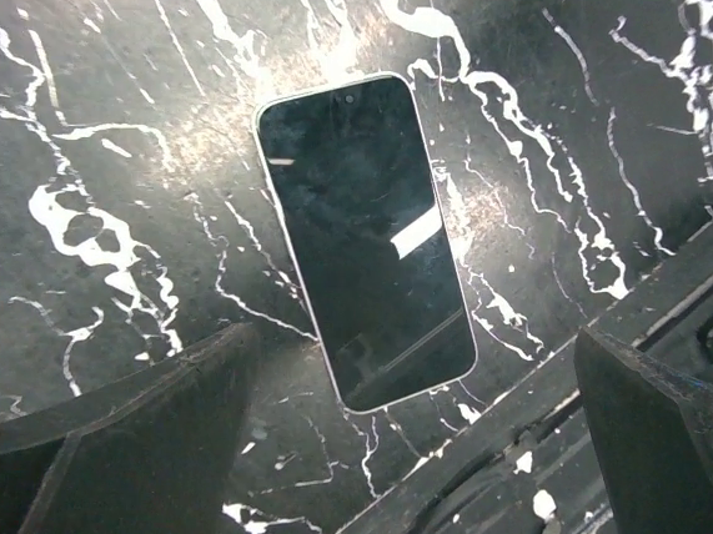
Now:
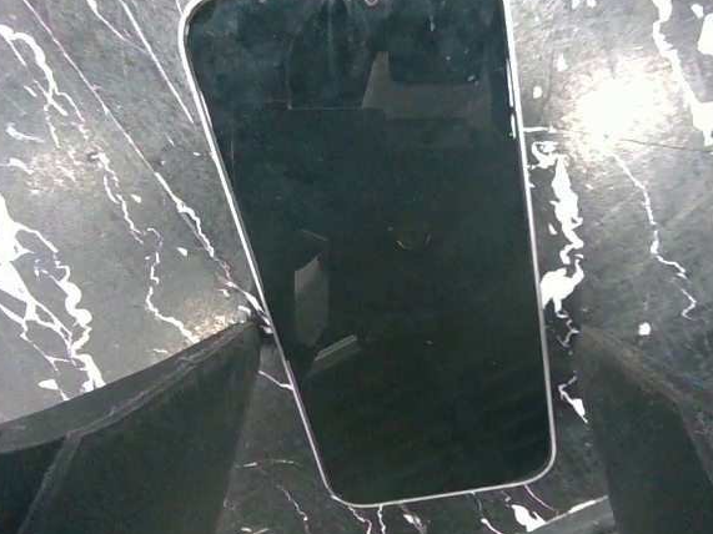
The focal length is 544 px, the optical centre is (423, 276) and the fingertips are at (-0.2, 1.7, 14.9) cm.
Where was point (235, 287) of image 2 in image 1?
[274, 269]
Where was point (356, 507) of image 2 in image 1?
[361, 414]
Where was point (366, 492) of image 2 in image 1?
[366, 400]
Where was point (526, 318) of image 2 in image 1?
[453, 278]
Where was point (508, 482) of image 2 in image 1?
[449, 378]
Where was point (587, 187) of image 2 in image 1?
[464, 189]
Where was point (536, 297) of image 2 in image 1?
[452, 259]
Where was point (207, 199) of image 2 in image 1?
[256, 213]
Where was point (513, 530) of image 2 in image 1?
[462, 425]
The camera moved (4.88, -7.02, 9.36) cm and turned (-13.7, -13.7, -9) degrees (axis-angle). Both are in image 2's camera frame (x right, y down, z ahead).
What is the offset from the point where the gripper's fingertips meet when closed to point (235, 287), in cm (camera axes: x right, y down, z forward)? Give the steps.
In image 1: (274, 269)
Lens distortion: small
Without the rotation = (274, 269) rotated by (13.7, 13.7, 9) degrees = (418, 125)
Disparity in x = 418 − 235 = 183 px
Pixels from centre = 418 − 423 = -5 px
Depth = (focal length × move right − pixels from centre × move ahead) ÷ disparity = (544 × 4.88 − (-5) × 9.36) ÷ 183 = (2654.72 − (-46.8)) ÷ 183 = 2701.52 ÷ 183 = 14.8 cm
Right of the camera = (x − centre x) × depth ÷ focal length = (235 − 423) × 14.8 ÷ 544 = -5.1 cm
Down from the camera = (y − centre y) × depth ÷ focal length = (287 − 276) × 14.8 ÷ 544 = 0.3 cm
Offset = (right, down, depth) − fingertips = (-5.1, 0.3, 14.8) − (-0.2, 1.7, 14.9) = (-4.9, -1.4, -0.1) cm
If I closed now, would that point be between the fingertips? maybe
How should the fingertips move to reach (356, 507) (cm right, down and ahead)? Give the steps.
In image 1: (361, 414)
Lens distortion: small
Without the rotation = (361, 414) rotated by (13.7, 13.7, 9) degrees = (482, 280)
Disparity in y = 280 − 507 = -227 px
Pixels from centre = 280 − 276 = 4 px
Depth = (focal length × move down − pixels from centre × move ahead) ÷ disparity = (544 × (-7.02) − 4 × 9.36) ÷ (-227) = (-3818.88 − 37.44) ÷ (-227) = -3856.32 ÷ (-227) = 17.0 cm
Right of the camera = (x − centre x) × depth ÷ focal length = (356 − 423) × 17.0 ÷ 544 = -2.1 cm
Down from the camera = (y − centre y) × depth ÷ focal length = (507 − 276) × 17.0 ÷ 544 = 7.2 cm
Offset = (right, down, depth) − fingertips = (-2.1, 7.2, 17.0) − (-0.2, 1.7, 14.9) = (-1.9, 5.5, 2.1) cm
If I closed now, would that point be between the fingertips? no
